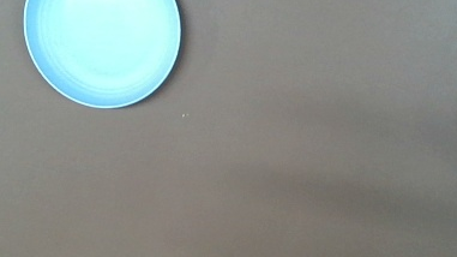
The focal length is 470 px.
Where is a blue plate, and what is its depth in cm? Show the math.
Location: (103, 33)
Opposite edges: (24, 26), (179, 26)
Size in the image = 179 − 24 = 155 px
Actual size ≈ 19.6 cm
Depth = focal length × actual size ÷ size in the image = 470 × 19.6 ÷ 155 = 59.4 cm
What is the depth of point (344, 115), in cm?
61.4
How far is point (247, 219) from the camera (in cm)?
66.1
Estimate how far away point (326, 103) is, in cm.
61.2
